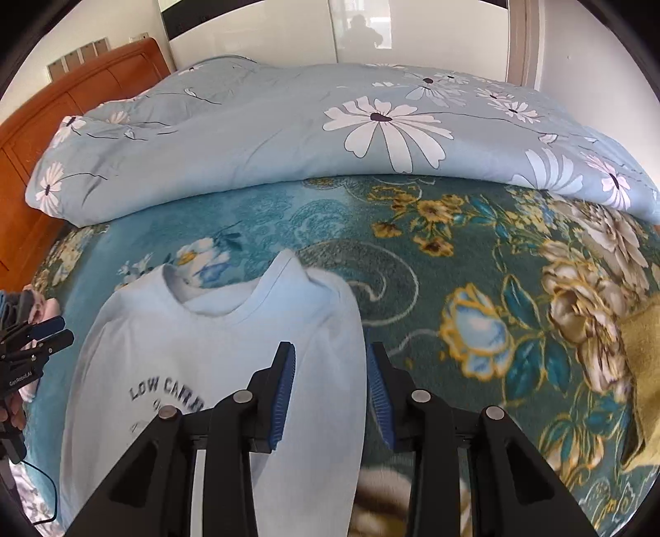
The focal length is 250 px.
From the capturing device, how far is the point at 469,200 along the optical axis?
277 mm

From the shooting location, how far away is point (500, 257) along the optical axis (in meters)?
0.224

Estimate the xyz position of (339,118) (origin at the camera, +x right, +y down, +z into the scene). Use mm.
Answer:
(17, -256, 332)

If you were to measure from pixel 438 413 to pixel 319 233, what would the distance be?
23.7 centimetres

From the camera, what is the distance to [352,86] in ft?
1.601

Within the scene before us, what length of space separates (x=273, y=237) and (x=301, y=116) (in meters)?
0.246

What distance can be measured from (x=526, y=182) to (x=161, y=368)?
0.517m

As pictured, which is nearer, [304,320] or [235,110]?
[304,320]

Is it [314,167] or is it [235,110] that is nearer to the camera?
[314,167]

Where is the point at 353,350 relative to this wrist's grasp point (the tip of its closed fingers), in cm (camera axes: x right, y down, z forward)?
(1.7, 1.2, 5.2)

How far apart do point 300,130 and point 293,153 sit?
0.051 metres

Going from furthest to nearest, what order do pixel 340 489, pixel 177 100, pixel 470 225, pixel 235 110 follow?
pixel 177 100
pixel 235 110
pixel 470 225
pixel 340 489

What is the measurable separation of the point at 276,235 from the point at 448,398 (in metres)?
0.245

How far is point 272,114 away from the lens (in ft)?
1.328

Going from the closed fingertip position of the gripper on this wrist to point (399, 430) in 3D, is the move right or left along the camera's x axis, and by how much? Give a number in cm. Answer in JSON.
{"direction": "right", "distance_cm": 2.1}

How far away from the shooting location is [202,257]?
0.292 m

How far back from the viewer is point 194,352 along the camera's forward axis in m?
0.209

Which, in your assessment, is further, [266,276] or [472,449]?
[266,276]

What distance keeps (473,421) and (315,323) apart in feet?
0.491

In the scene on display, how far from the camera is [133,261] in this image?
1.068 feet

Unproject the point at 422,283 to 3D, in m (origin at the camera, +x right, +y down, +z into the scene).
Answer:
(0.086, 0.000, 0.223)

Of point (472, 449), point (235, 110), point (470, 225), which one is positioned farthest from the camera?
point (235, 110)

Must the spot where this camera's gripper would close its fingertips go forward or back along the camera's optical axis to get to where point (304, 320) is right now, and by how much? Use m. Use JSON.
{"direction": "forward", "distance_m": 0.078}

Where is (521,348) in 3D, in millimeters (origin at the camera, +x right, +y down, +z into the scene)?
(167, 56, 168)

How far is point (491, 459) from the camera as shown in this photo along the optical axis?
0.157 ft

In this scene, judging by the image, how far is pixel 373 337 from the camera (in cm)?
20.2

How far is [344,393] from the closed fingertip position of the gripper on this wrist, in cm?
5.6
